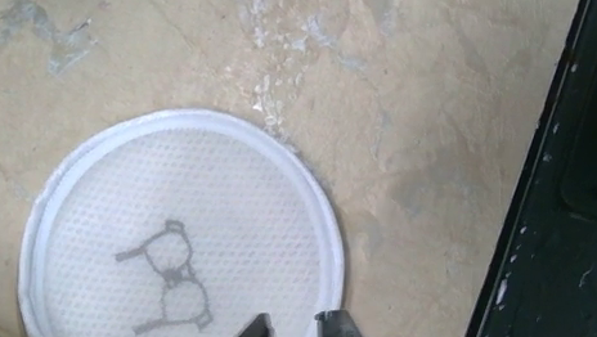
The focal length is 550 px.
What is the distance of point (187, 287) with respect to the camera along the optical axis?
0.868ft

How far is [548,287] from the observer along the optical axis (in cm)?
23.8

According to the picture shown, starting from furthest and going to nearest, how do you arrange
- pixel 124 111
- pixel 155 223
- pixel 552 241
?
pixel 124 111 → pixel 155 223 → pixel 552 241

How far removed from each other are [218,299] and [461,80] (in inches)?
6.28

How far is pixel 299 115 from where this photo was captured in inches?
11.13

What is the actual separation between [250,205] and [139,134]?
70 millimetres

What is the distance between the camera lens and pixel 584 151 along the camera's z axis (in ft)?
0.812

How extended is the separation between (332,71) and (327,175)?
54mm

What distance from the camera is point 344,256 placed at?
259mm

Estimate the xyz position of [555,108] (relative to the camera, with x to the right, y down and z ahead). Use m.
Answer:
(0.123, -0.029, 0.261)

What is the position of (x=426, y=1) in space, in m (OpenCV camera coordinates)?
(0.066, -0.085, 0.289)

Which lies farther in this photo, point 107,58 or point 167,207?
point 107,58

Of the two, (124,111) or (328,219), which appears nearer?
(328,219)

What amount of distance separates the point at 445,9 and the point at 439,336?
0.163 m

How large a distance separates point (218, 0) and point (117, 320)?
0.568 feet

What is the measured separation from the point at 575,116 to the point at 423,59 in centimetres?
7.8

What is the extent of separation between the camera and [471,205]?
0.844ft

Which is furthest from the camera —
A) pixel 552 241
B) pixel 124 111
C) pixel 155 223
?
pixel 124 111

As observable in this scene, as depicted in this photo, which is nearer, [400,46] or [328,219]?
[328,219]

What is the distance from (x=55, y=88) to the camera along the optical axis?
1.010 ft

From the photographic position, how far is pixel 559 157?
25.3 centimetres

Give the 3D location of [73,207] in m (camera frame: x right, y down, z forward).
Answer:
(-0.113, 0.020, 0.286)

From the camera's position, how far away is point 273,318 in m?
0.255
